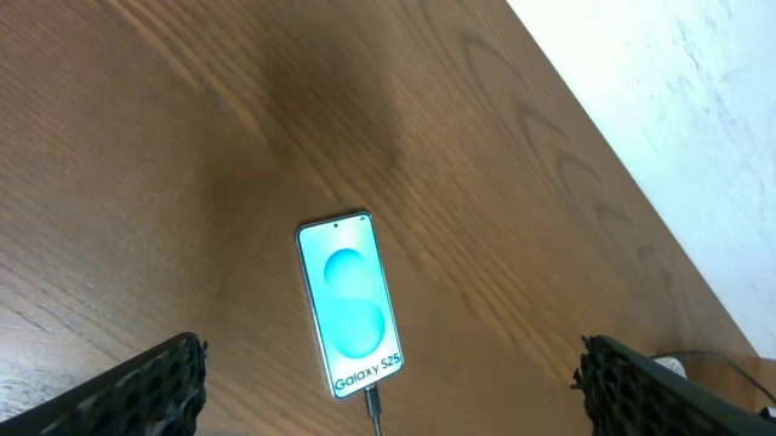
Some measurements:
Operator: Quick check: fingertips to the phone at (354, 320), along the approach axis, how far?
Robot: 191 mm.
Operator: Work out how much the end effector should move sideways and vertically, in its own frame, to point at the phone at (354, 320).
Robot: Left: 31 mm, down: 152 mm.
